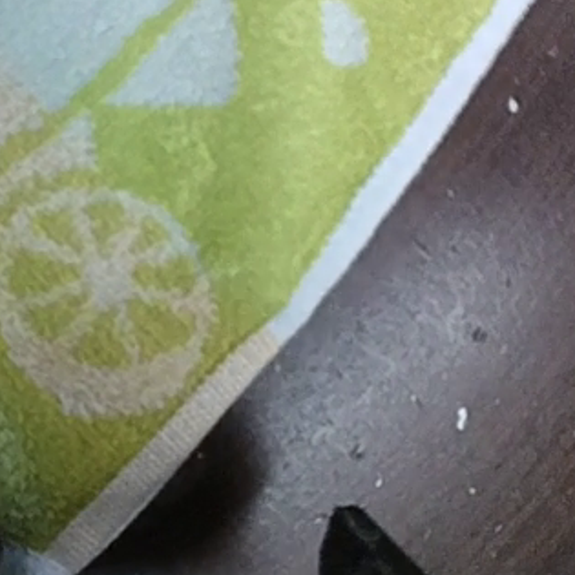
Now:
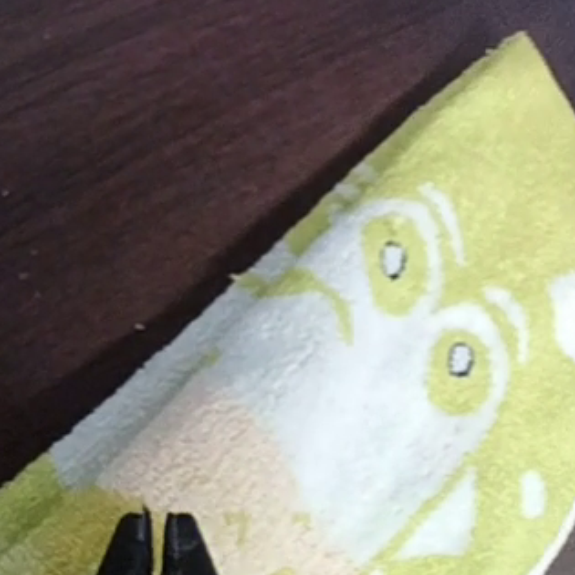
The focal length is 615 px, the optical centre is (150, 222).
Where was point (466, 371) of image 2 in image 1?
out of view
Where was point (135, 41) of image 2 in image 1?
out of view
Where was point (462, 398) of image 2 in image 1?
out of view
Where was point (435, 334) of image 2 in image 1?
out of view
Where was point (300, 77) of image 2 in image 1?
out of view
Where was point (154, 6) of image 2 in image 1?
out of view
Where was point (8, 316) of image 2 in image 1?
out of view
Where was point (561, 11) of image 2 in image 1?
out of view
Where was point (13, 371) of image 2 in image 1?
out of view
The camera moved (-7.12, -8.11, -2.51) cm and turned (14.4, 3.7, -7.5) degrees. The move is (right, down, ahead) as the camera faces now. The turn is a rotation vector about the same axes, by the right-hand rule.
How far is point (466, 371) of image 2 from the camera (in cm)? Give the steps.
In image 1: out of view, so can't triangulate
Estimated depth: about 14.4 cm
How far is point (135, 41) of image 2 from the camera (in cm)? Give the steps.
In image 1: out of view, so can't triangulate
Estimated depth: about 15.9 cm
